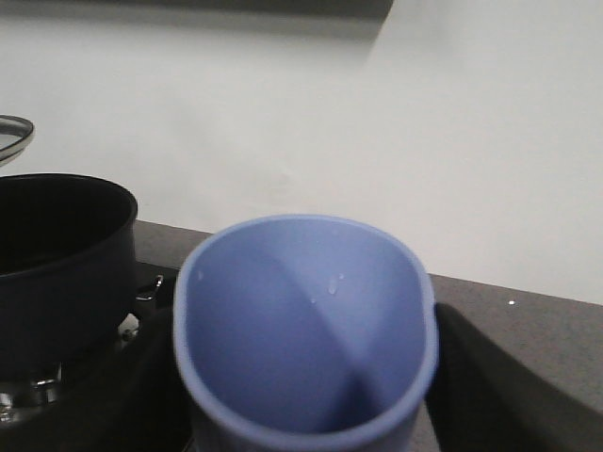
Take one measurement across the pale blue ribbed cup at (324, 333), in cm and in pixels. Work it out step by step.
Real span ≈ 5.8 cm
Edge pixels: (174, 333), (436, 333)
Span in pixels = 436 - 174 = 262 px
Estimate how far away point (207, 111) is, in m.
0.57
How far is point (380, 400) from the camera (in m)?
0.12
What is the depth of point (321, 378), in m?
0.14
